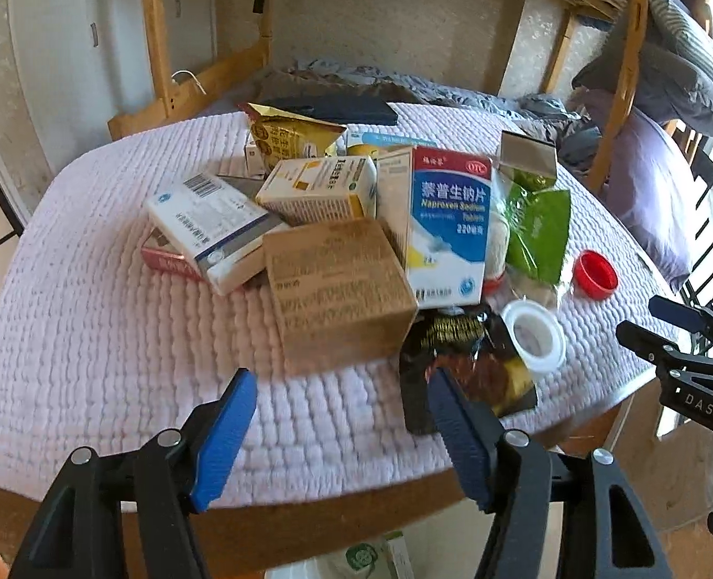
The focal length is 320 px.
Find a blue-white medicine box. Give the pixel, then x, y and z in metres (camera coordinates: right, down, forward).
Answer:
[448,229], at (0.042, -0.028, 0.142)

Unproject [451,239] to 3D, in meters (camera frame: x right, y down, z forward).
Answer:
(0.044, -0.023, 0.144)

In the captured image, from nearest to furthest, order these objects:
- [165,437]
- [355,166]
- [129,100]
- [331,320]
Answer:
[165,437]
[331,320]
[355,166]
[129,100]

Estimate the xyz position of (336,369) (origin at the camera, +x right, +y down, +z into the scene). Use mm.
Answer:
(-10, 40, 155)

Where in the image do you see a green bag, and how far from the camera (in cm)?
(537, 229), 21.1 cm

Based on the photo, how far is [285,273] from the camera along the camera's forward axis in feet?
0.43

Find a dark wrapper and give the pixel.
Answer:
[459, 370]

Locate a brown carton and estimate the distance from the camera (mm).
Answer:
[338, 291], 129 mm

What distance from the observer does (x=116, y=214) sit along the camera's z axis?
0.21 meters

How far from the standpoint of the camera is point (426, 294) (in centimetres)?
14.9

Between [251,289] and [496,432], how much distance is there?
0.488 feet

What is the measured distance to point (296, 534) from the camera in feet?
0.36

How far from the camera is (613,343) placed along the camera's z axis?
18.8 cm

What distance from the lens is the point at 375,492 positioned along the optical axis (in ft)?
0.41

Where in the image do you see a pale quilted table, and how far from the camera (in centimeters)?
[97, 323], 14.9 centimeters

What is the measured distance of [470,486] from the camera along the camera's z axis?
6.7cm

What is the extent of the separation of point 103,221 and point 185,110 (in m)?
1.23

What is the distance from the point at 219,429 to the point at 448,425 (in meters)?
0.07

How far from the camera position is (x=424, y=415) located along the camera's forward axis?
0.14 m

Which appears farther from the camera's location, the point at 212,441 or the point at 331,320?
the point at 331,320

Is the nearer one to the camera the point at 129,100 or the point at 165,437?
the point at 165,437

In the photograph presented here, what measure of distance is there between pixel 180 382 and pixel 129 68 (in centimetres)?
184.5

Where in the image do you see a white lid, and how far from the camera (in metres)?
(534,334), 0.178 metres
